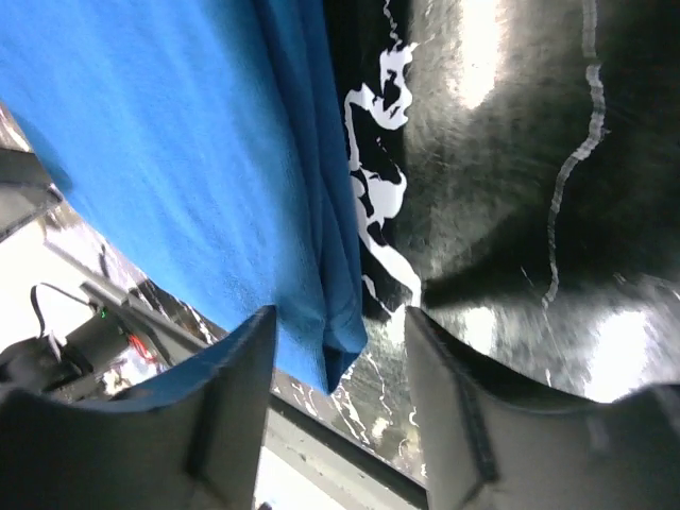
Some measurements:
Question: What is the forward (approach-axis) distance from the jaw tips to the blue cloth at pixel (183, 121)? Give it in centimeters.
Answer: About 2.5 cm along the axis.

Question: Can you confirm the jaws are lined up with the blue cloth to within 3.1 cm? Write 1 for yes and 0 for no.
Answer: 0

